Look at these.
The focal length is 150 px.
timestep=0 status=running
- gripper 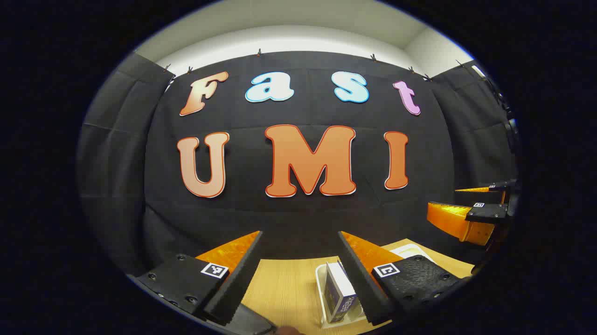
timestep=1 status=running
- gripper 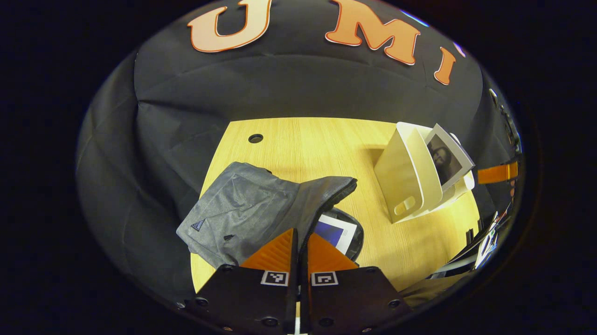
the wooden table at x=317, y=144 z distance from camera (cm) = 53.7
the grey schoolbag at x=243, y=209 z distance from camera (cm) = 32.9
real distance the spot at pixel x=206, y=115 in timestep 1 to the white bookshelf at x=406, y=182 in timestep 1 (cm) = 78.2
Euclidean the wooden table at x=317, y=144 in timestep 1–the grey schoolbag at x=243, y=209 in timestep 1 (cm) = 36.4
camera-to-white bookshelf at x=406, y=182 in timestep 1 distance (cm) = 30.0
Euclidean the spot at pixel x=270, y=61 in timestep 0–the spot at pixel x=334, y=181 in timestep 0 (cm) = 80.5
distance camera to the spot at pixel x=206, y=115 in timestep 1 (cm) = 53.1
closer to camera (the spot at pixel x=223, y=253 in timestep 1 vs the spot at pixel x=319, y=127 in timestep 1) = spot at pixel x=223, y=253 in timestep 1
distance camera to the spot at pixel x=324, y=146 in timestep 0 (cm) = 60.7
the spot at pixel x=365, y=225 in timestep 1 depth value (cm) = 35.2
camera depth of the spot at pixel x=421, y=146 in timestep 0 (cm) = 63.4
